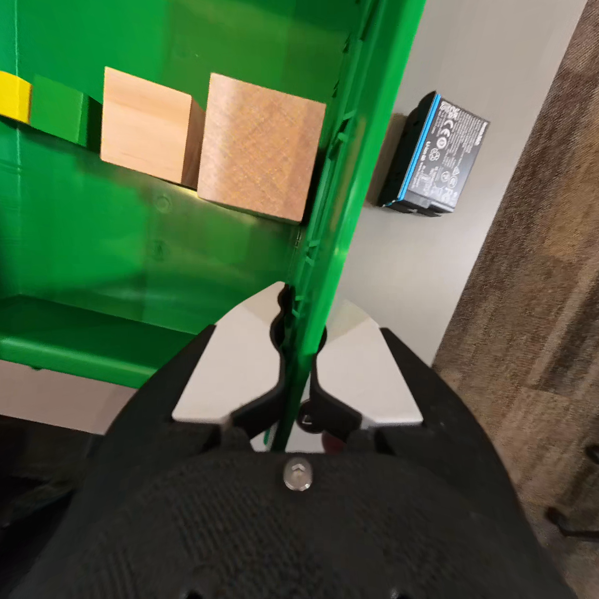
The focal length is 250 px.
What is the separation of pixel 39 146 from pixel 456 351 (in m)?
1.146

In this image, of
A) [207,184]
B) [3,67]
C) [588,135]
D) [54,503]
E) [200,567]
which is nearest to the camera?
[200,567]

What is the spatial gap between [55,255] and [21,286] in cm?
3.4

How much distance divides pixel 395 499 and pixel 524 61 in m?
0.238

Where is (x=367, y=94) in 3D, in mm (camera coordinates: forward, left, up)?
(77, -21, 63)

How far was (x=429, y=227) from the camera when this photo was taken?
0.569 ft

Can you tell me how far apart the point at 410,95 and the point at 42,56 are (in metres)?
0.215

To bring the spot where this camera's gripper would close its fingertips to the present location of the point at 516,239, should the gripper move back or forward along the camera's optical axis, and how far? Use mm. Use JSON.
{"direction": "forward", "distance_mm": 711}

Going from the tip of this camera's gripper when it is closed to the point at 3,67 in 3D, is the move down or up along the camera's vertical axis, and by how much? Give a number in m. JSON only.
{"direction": "up", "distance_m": 0.123}

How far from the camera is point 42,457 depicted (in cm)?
32.9

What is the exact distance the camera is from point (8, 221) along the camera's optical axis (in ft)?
0.531

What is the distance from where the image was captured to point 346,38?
142 millimetres

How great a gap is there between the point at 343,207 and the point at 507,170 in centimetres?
16.0

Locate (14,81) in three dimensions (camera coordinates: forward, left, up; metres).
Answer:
(0.126, 0.143, 0.109)

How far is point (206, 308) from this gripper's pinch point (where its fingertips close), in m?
0.076

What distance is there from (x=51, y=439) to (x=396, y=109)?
0.521 metres

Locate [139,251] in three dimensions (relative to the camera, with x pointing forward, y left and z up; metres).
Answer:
(0.171, 0.109, 0.033)

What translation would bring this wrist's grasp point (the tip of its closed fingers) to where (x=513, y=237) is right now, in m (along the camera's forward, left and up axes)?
(0.710, -0.729, 0.203)

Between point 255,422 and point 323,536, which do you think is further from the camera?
point 255,422

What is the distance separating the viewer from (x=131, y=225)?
0.167 m

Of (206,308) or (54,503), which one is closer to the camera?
(206,308)

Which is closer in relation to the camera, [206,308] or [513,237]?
[206,308]

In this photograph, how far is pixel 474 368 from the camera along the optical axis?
97.8 centimetres

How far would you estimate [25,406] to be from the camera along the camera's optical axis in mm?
205

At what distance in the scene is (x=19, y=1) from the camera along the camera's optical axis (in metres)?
0.138

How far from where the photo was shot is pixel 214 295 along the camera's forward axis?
0.586 feet

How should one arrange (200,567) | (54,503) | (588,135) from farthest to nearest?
(588,135) > (54,503) > (200,567)
